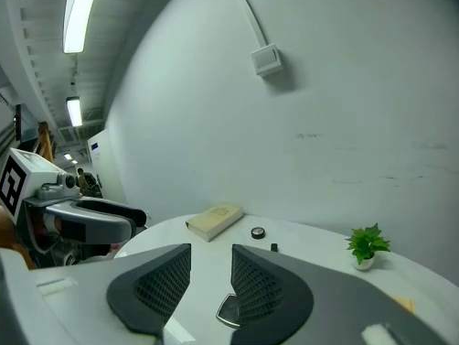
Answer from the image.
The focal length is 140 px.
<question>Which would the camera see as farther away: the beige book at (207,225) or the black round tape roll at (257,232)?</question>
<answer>the beige book</answer>
